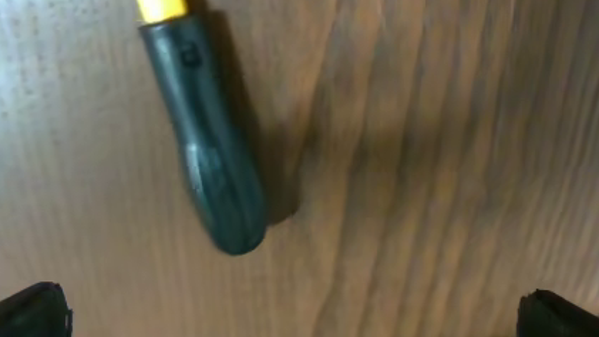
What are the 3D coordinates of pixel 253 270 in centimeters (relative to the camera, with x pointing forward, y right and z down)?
(17.5, -1.7, 3.8)

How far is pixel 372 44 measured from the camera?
0.14m

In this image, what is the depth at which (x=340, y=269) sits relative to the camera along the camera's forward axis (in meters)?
0.18

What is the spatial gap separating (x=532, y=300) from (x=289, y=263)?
9.7 centimetres

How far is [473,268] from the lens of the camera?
18.2 cm

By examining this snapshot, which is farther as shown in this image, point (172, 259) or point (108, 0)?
point (172, 259)

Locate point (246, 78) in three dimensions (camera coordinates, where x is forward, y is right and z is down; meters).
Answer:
(0.144, -0.017, -0.028)

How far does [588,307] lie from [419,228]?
0.288 feet

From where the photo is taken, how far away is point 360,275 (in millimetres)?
179

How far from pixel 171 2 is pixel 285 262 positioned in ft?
0.33

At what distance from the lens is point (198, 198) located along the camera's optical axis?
0.466 feet

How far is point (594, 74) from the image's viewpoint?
15.1 centimetres

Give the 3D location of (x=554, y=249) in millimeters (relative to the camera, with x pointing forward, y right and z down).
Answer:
(181, 99, 31)

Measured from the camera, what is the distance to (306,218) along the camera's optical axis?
0.547 feet

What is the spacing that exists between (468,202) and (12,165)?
0.518ft

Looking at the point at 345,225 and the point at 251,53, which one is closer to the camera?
the point at 251,53

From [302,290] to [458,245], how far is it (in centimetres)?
6.2

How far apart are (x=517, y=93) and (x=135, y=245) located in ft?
0.47

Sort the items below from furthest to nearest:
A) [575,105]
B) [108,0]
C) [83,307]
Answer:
[83,307] > [575,105] > [108,0]

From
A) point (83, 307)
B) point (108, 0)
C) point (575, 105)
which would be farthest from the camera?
point (83, 307)

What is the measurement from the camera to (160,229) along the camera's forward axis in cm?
16.5

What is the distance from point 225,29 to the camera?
5.37 inches

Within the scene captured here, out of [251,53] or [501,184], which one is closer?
[251,53]
